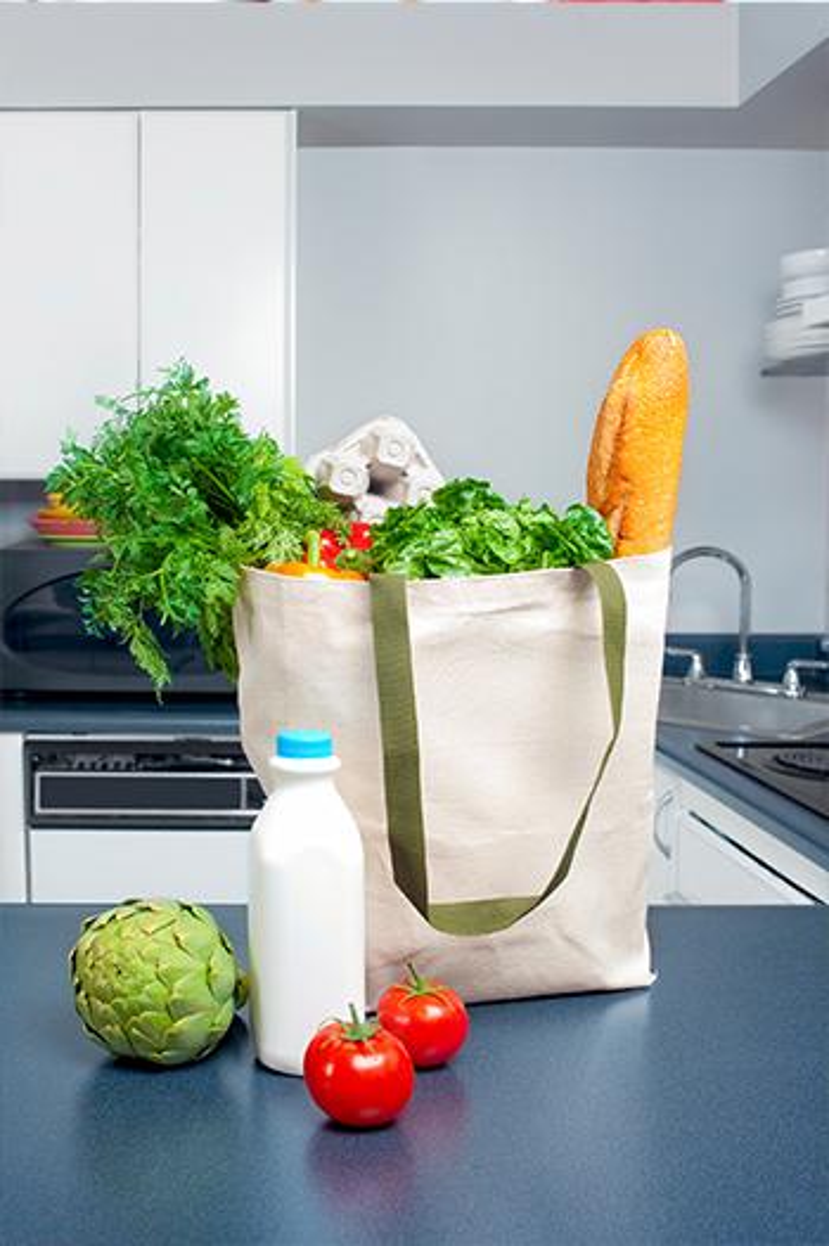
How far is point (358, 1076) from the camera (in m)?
0.810
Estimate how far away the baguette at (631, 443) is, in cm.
98.5
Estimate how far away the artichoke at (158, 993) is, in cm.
87.8
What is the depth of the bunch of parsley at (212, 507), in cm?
96.0
